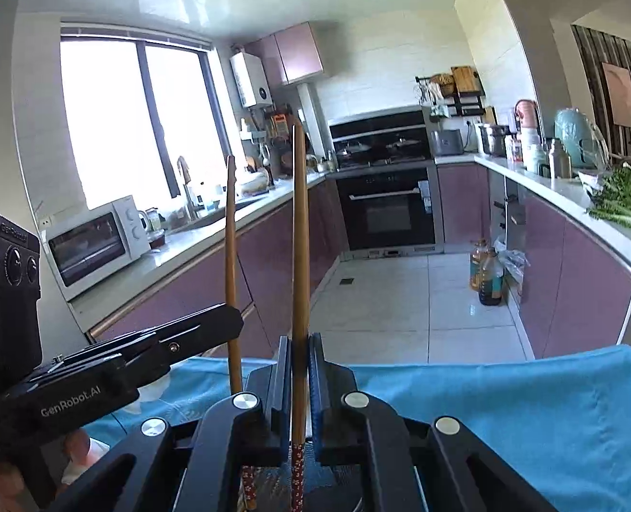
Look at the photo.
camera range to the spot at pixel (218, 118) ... 2.25 meters
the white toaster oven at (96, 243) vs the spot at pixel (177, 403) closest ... the spot at pixel (177, 403)
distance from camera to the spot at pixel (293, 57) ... 2.30 meters
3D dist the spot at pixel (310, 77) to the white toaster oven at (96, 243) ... 2.42 meters
